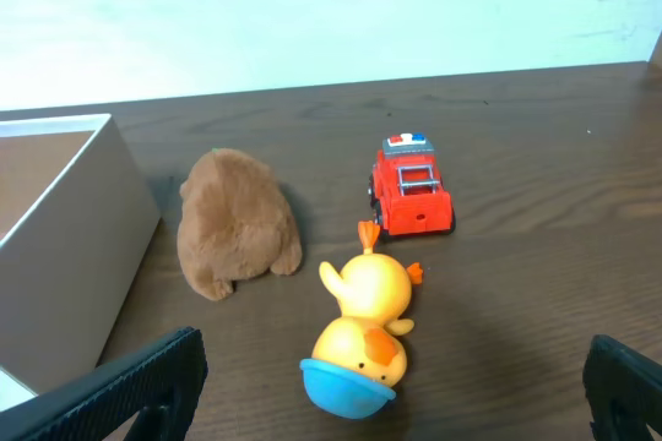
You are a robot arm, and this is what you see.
1. Do the fingers need to come up or go down in the wrist cam's view to aim at the blue tub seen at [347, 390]?
down
2. With respect to the gripper, is the red toy truck located on the left or on the right?
right
3. Would a 0.11 m advance of the TCP along its approach vector fall short of the red toy truck?
yes
4. Fingertips to the brown plush, what's the distance? I need it in metres.
roughly 0.211 m
5. Tell me which way, left or right, the TCP should go for the blue tub.
left
